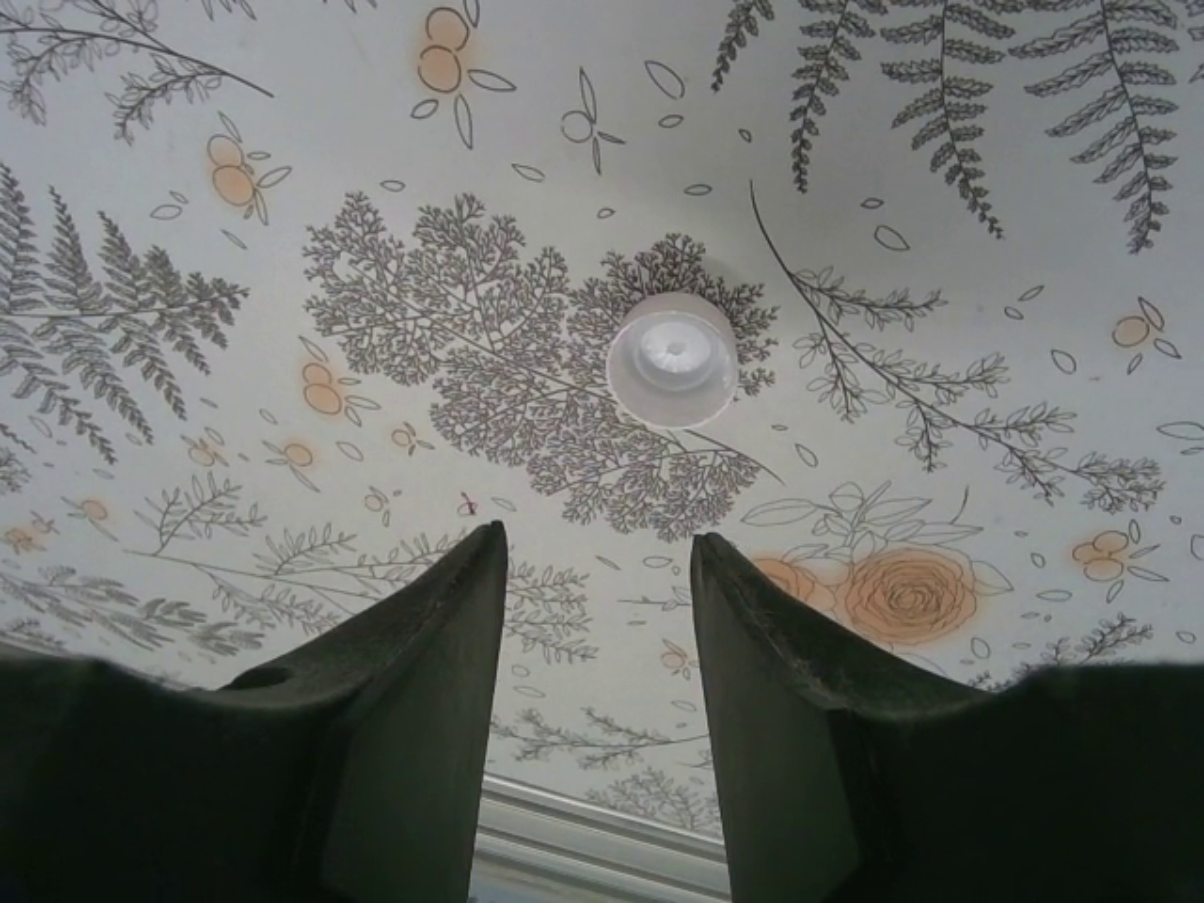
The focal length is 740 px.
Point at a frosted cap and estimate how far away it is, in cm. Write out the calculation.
Pixel: (670, 362)
Edge pixels: (672, 294), (672, 427)
Apparent size = 427 − 294 = 133 px
Real size ≈ 3.2 cm
Distance = focal length × real size ÷ apparent size = 740 × 3.2 ÷ 133 = 17.8 cm
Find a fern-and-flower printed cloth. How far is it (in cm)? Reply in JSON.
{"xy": [332, 245], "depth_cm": 18.4}
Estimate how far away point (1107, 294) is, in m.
0.161
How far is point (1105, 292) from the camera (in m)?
0.161
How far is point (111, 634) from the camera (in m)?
0.291
